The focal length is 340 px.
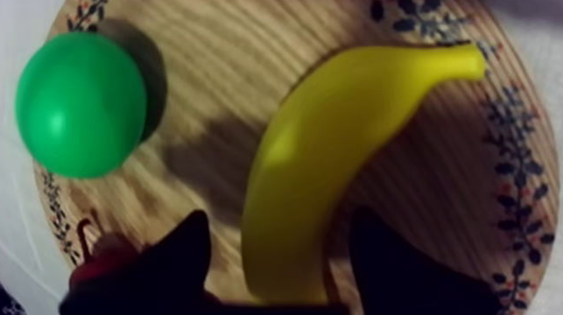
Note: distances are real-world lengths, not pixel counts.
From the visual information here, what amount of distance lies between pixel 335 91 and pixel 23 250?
1.193ft

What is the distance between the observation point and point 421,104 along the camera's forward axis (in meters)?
0.111

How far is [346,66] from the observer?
9.8 cm

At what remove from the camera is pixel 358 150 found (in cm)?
10.3

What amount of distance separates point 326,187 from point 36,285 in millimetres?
376

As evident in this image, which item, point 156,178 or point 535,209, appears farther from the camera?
point 156,178

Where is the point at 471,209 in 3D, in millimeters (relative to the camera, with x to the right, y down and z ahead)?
(73, 20, 115)

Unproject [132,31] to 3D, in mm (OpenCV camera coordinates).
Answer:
(-71, -59, 142)

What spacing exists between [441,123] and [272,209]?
0.066 m

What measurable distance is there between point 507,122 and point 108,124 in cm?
14.6

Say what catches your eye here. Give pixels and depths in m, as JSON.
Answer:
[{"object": "banana", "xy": [322, 183], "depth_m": 0.106}, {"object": "pear", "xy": [81, 104], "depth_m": 0.109}]

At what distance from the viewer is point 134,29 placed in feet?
0.462

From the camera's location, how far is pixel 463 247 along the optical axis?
0.396 feet

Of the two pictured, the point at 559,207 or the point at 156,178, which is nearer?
the point at 559,207

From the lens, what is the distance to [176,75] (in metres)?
0.145

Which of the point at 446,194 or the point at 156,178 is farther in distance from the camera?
the point at 156,178

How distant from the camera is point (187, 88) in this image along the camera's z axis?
14.6 centimetres

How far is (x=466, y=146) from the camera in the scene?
0.355ft
